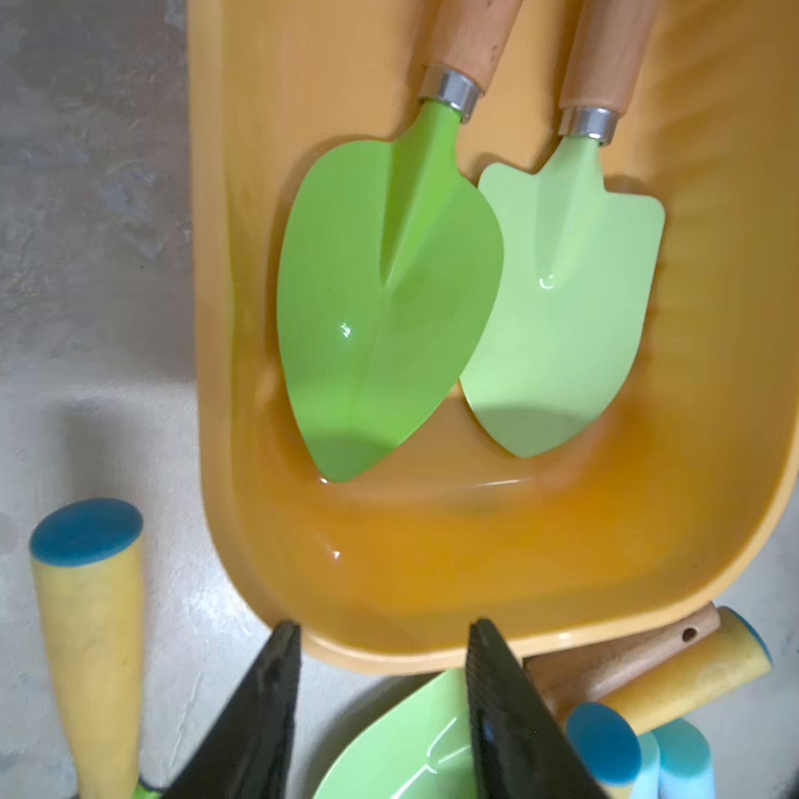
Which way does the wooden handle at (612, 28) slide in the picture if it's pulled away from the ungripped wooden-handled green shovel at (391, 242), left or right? right
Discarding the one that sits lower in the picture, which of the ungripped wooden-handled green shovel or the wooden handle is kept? the wooden handle
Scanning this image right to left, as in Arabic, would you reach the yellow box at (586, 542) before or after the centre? before
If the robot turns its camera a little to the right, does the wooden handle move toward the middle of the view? yes
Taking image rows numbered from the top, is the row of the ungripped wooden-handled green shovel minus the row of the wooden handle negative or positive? positive
